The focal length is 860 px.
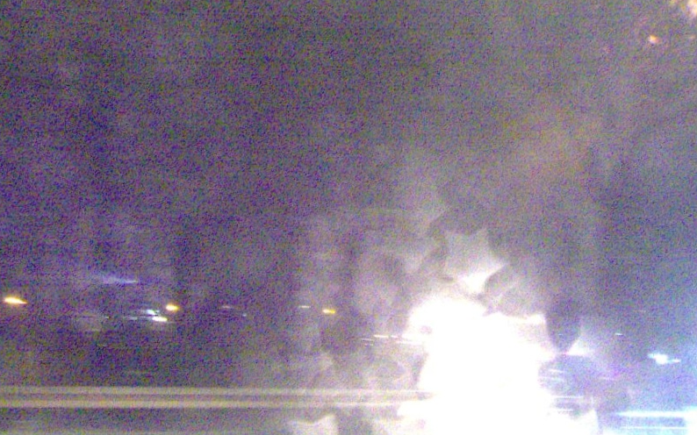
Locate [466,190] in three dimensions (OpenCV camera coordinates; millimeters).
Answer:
(2752, -578, 20114)

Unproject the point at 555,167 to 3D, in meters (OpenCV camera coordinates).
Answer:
(4.03, -0.93, 16.80)

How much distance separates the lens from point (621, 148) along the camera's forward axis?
124ft

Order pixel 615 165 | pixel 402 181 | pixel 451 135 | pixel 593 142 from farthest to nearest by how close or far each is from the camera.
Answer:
pixel 615 165 > pixel 593 142 > pixel 402 181 > pixel 451 135

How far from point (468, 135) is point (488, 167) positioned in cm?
106

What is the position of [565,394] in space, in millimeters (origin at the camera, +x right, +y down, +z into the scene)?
(2764, 2153, 10676)

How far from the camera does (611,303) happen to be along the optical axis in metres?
35.2

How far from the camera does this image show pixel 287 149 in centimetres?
2303

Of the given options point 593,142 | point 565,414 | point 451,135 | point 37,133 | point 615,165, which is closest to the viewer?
point 565,414

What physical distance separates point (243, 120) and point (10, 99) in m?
5.44

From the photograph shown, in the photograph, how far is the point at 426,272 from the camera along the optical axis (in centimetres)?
1840

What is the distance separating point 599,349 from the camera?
1555 inches

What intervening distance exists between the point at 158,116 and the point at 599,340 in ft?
84.7

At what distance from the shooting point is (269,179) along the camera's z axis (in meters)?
19.0

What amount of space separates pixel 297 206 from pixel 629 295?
17400mm

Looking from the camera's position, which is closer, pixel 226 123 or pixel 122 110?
pixel 122 110

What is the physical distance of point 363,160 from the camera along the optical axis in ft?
58.4

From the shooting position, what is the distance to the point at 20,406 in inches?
610

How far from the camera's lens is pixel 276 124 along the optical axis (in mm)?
19430

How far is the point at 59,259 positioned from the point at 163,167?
17.7 feet

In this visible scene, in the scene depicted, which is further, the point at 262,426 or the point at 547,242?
the point at 547,242

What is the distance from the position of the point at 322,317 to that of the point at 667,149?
15.2 meters
